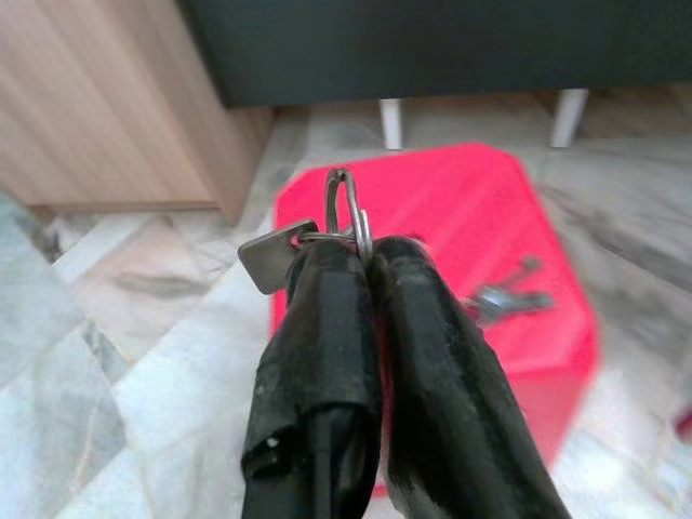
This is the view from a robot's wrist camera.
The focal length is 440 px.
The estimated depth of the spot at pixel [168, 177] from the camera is 95.8 cm.
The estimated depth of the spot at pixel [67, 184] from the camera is 102.1 cm.
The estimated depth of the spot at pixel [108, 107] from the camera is 81.7 cm.
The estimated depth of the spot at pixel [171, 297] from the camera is 97.6 cm.
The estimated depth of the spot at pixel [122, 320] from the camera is 96.0 cm.
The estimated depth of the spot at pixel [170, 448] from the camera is 78.2 cm.
